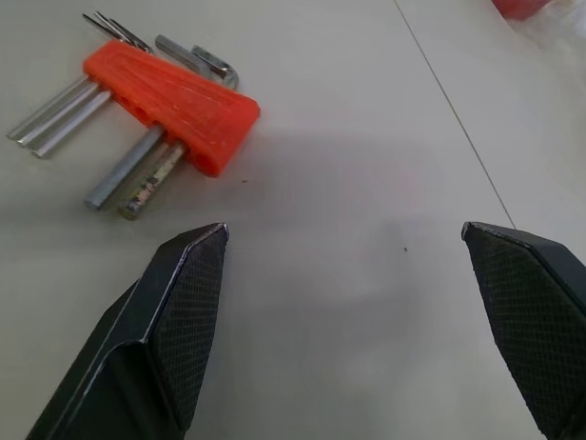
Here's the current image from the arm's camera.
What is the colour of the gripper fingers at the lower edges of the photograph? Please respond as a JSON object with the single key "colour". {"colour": "black"}
From where this photo was taken, how far away is the point at x=240, y=169? A rough figure will do. 0.12 metres
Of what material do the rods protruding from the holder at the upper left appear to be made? Metal, probably steel
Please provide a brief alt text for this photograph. Hex key set on a pale surface
Depth to the holder at x=175, y=94, please. A rough figure will do. 0.11 metres
